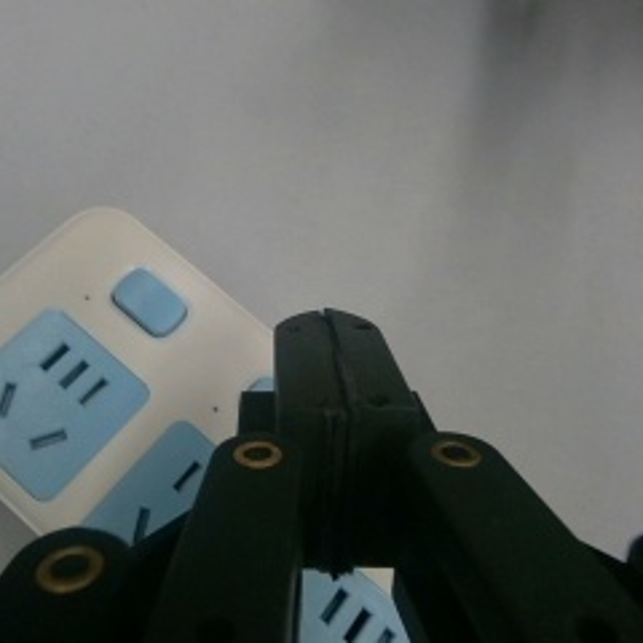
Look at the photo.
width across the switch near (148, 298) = 12 millimetres
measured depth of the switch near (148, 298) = 145 millimetres
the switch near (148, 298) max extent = 19 millimetres
